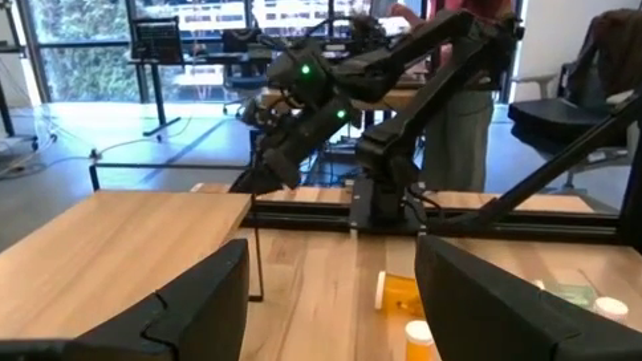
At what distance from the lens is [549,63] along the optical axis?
4280 millimetres

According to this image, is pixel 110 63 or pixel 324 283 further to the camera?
pixel 110 63

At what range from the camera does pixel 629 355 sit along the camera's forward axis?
0.158 ft

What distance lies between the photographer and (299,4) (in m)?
3.964

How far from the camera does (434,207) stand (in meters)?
0.762

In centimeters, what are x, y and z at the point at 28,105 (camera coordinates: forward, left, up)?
(428.0, 307.1, 78.7)

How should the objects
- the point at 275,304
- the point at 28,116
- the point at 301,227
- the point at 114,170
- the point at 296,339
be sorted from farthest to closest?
1. the point at 28,116
2. the point at 114,170
3. the point at 301,227
4. the point at 275,304
5. the point at 296,339

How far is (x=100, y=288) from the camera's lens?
0.323 m

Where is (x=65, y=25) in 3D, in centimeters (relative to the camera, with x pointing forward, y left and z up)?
(444.7, 276.7, 167.5)

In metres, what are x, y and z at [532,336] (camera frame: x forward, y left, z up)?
(0.063, -0.030, -0.022)

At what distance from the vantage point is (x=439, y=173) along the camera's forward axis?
2162mm

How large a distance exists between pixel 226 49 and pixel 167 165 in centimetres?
136.0

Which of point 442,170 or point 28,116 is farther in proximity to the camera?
point 28,116

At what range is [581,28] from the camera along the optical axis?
4156 millimetres

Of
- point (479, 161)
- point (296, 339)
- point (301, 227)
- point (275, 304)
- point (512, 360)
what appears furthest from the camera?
point (479, 161)

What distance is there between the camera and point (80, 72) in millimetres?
4599

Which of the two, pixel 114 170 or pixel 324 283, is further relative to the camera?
pixel 114 170

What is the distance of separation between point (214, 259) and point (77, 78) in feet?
17.760

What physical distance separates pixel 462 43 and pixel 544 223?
1.047 feet

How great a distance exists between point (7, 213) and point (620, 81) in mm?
3587

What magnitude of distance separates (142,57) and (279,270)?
4.005m

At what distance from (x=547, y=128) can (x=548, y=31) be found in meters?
2.276

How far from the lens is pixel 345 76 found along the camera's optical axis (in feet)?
1.919
